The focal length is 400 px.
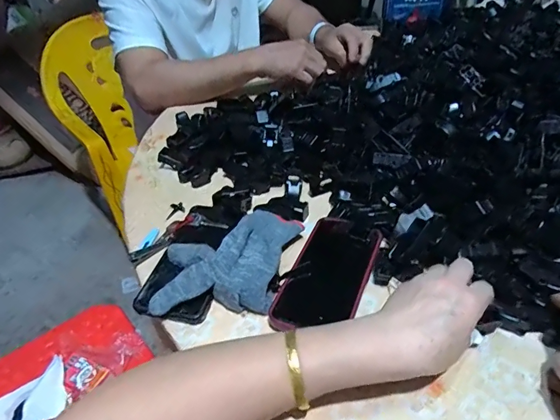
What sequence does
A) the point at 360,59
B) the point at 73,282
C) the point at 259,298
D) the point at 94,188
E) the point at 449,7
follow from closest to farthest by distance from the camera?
the point at 259,298 < the point at 360,59 < the point at 449,7 < the point at 73,282 < the point at 94,188

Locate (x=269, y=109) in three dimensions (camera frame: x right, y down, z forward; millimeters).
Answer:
(-17, -155, 622)

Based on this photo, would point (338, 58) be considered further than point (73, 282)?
No

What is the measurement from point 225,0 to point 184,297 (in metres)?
0.88

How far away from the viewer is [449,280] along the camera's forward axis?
1.088ft

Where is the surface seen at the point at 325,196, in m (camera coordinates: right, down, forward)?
(0.061, -0.018, 0.540)

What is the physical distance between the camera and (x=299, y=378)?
287mm

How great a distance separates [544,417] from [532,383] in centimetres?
2.7

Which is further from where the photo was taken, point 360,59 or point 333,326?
point 360,59

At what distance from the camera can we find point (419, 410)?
32.2 cm

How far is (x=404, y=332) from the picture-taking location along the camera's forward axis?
295 millimetres

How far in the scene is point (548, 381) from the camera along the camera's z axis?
13.13 inches

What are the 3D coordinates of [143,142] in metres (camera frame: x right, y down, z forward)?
(-0.234, -0.116, 0.696)

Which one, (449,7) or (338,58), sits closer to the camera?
(338,58)

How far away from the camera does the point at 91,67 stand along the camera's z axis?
1.47 m

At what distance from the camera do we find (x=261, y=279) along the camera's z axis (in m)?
0.40

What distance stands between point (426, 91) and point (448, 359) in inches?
14.03

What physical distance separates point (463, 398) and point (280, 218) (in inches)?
10.32

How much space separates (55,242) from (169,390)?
181.9 centimetres

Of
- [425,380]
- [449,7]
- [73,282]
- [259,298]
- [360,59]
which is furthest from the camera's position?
[73,282]

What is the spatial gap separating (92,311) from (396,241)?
65.4cm

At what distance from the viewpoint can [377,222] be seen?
1.459ft

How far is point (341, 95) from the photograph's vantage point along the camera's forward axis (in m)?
0.58
